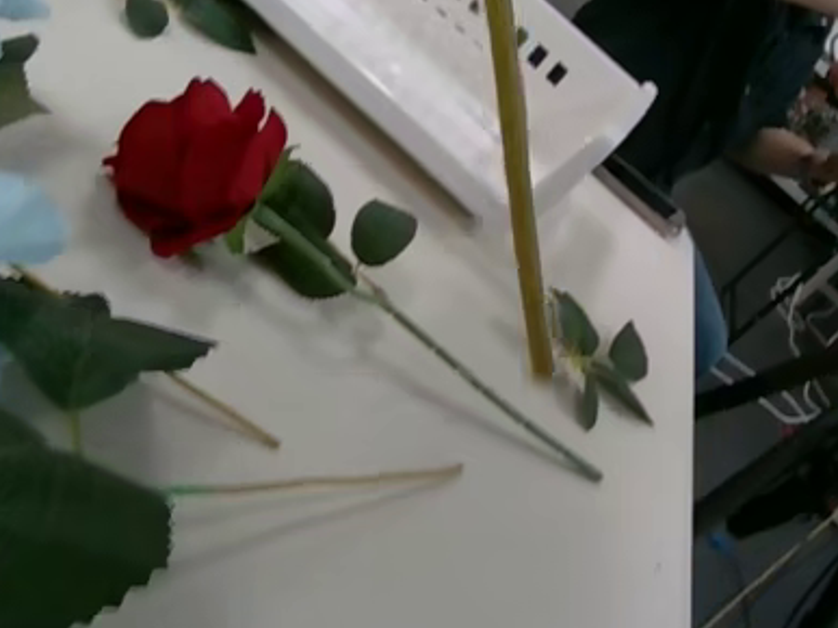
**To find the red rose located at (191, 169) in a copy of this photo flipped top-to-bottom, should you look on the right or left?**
left

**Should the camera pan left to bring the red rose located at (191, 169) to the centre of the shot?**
yes

